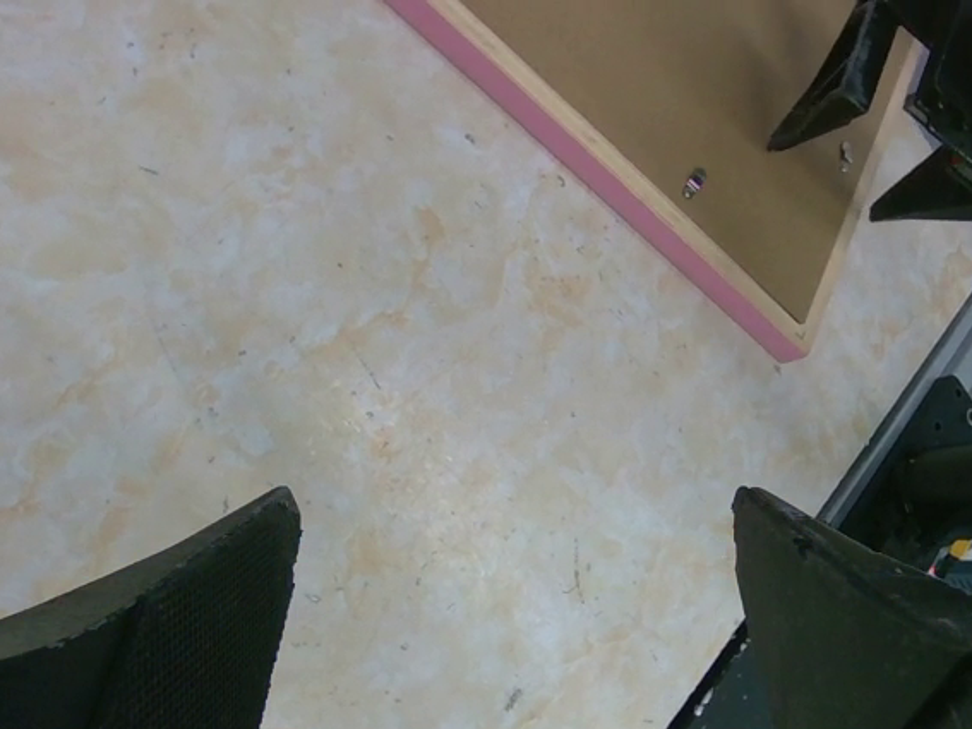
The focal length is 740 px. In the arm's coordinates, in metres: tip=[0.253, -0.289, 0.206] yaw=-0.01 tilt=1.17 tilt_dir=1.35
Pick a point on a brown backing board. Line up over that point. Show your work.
Brown backing board: at (683, 72)
Going straight down, the gripper lands at: (310, 554)
Gap right in the image ~ 0.197 m
Gap up in the image ~ 0.294 m
Image right, in the arm's axes = (cos(yaw), sin(yaw)) = (cos(-0.01), sin(-0.01)) = (1.000, -0.010)
Image up, in the arm's axes = (-sin(yaw), cos(yaw)) = (0.010, 1.000)
Move = gap right * image right + gap up * image up = 0.197 * (1.000, -0.010) + 0.294 * (0.010, 1.000) = (0.200, 0.292) m
Goal = tip + move = (0.253, -0.289) + (0.200, 0.292) = (0.453, 0.003) m
Length of the move = sqrt(0.200**2 + 0.292**2) = 0.354 m
Lined up before the move (within 0.02 m)? 0.354 >= 0.02, so no
